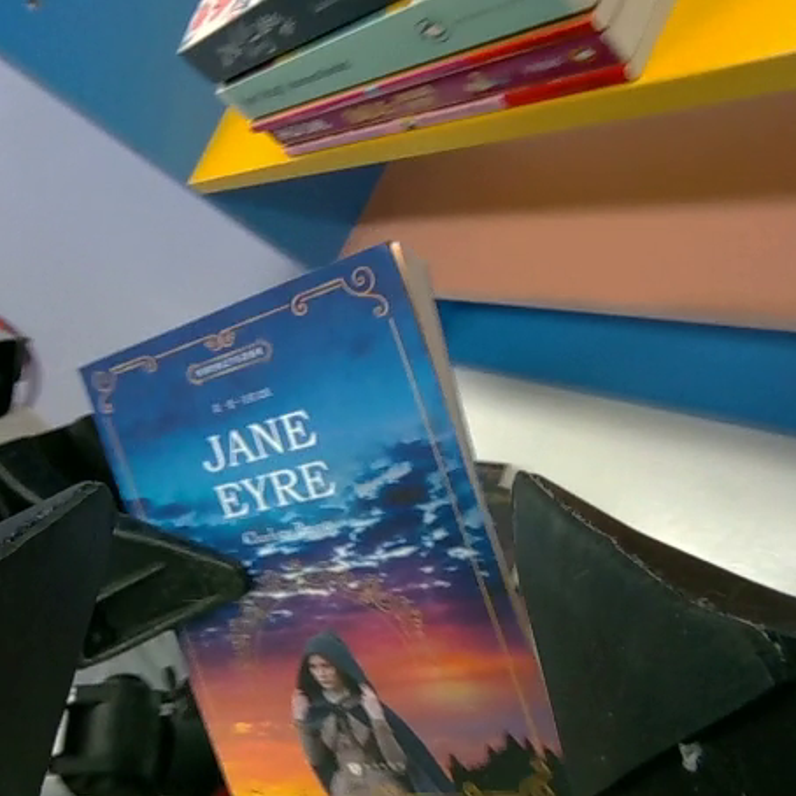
the book seen at (249, 21) lateral displacement: left 1.0 inches
TCP to the book seen at (249, 21) along tool axis: 7.6 inches
